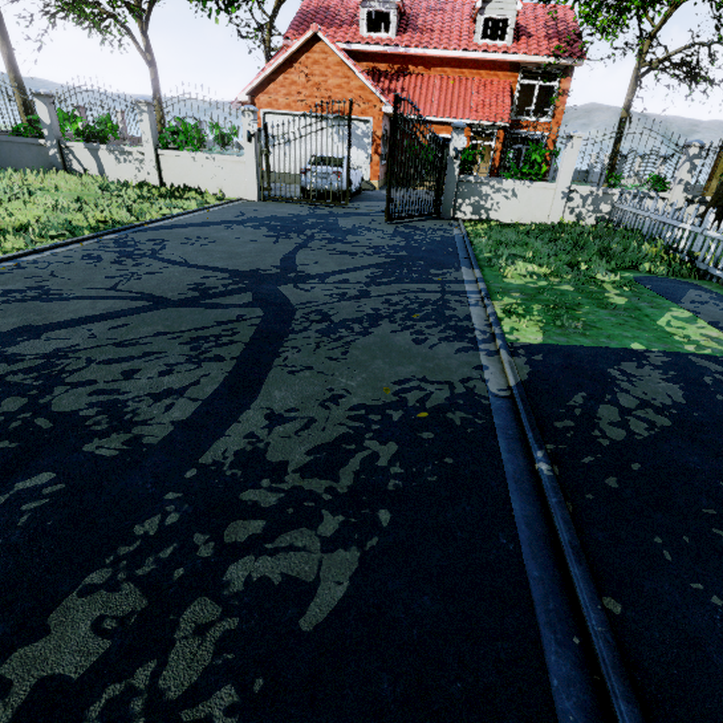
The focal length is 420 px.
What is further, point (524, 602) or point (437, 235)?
point (437, 235)

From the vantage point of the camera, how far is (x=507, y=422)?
11.1 ft

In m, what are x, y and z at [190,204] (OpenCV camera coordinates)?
(-4.60, -4.22, 11.87)

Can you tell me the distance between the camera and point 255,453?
9.36ft

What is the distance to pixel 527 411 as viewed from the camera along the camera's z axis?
3.43 meters

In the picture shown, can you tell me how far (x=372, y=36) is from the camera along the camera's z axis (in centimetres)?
2295

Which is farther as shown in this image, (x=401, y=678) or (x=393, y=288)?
(x=393, y=288)

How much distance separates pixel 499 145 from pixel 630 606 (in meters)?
24.6

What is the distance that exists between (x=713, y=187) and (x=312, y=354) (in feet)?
70.4

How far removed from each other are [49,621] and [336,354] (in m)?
2.91

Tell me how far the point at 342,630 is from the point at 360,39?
27.6 meters

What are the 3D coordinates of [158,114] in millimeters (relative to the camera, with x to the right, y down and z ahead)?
(-12806, -15634, 28140)

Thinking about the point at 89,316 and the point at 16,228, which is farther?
the point at 16,228

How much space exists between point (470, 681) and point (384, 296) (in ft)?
16.0

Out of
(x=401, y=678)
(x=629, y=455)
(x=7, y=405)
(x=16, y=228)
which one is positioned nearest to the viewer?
(x=401, y=678)

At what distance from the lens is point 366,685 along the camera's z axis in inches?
64.1

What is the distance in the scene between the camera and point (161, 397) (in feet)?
11.1

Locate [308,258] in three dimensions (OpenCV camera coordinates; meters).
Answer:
(-0.93, -1.84, 7.70)

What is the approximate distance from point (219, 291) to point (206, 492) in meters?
3.80

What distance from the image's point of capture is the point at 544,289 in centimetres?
668

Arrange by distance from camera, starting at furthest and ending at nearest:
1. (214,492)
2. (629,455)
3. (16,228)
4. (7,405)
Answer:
(16,228) → (7,405) → (629,455) → (214,492)

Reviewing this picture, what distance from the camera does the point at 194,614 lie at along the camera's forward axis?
73.1 inches

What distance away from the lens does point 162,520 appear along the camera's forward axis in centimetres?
231
